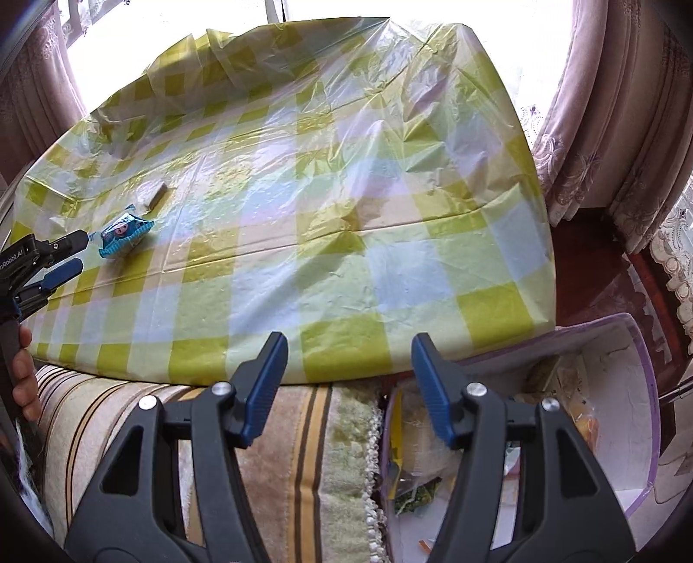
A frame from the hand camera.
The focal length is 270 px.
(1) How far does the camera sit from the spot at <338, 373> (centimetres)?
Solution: roughly 16 centimeters
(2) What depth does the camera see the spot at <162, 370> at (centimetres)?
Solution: roughly 16 centimeters
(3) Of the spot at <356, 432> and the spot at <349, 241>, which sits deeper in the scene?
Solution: the spot at <349, 241>
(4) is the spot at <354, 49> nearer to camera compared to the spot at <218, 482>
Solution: nope
